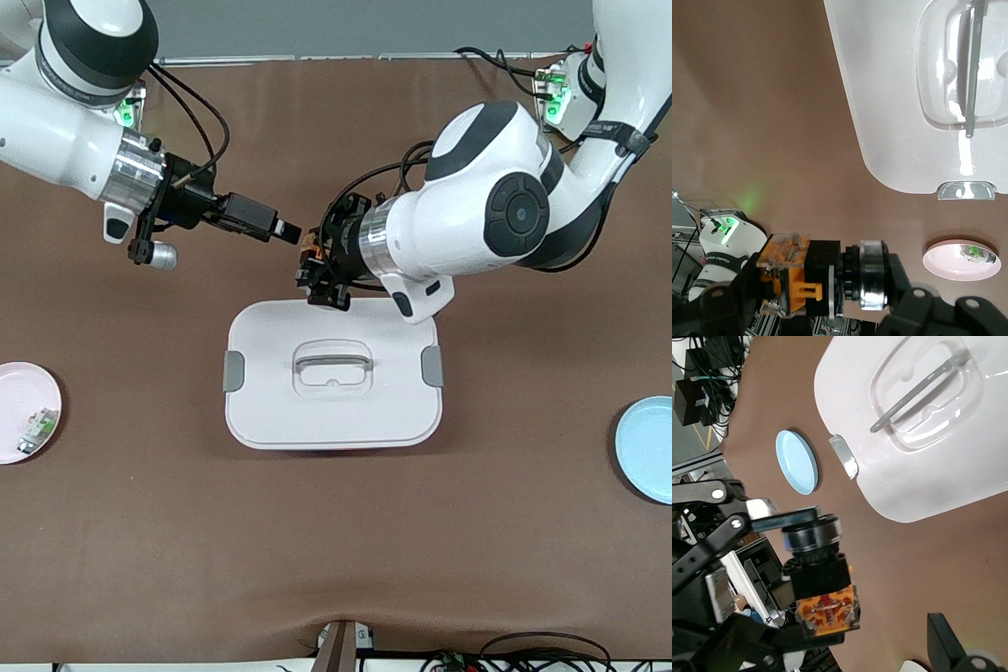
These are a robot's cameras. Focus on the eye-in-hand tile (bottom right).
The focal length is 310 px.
Query: How far left/right must the TCP travel to sit in line with the switch at pixel x=821, y=581? Use cm.
Result: left 1.0 cm
Query: How far does the arm still need to advance before the fingertips are even with the switch at pixel x=821, y=581? Use cm.
Result: 2.0 cm
Query: What is the up/down distance the TCP must travel in the tool frame to align with the switch at pixel x=821, y=581? Use cm.
Result: up 1.3 cm
